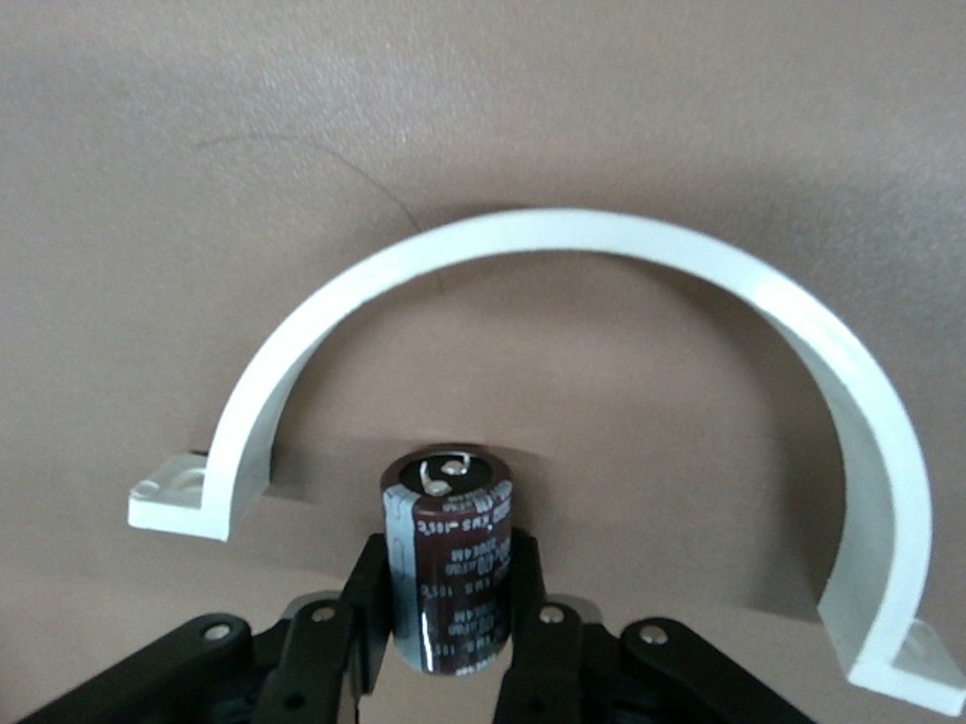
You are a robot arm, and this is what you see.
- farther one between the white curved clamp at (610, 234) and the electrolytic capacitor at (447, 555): The electrolytic capacitor.
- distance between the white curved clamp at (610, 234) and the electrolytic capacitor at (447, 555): 7.6 centimeters.
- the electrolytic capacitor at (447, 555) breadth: 2.8 centimeters.
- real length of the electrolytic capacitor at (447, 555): 5.3 centimeters.
